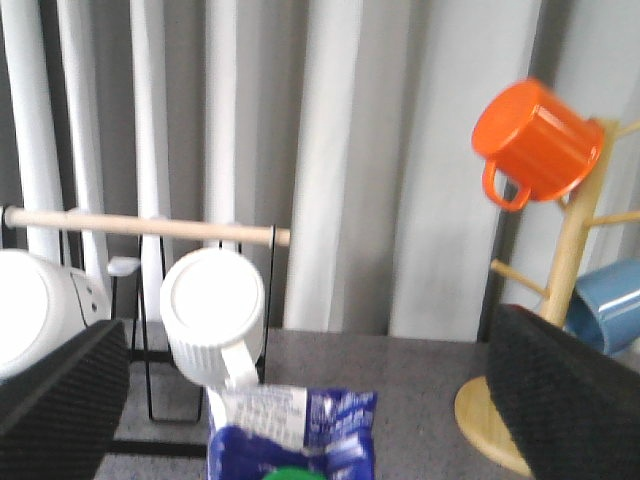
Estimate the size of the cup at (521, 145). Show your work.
Actual size ~ 9.0 cm
Opposite edges: (481, 117), (577, 184)
Size in the image = sqrt((577 - 481)**2 + (184 - 117)**2) = 117 px
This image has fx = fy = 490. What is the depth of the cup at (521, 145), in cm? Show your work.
Distance from the camera = focal length * actual size / size in the image = 490 * 9.0 / 117 = 37.7 cm
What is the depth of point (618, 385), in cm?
7.8
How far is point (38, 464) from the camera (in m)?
0.080
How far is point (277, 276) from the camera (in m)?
0.622
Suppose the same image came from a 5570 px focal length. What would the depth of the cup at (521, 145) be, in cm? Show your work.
Distance from the camera = focal length * actual size / size in the image = 5570 * 9.0 / 117 = 428.5 cm
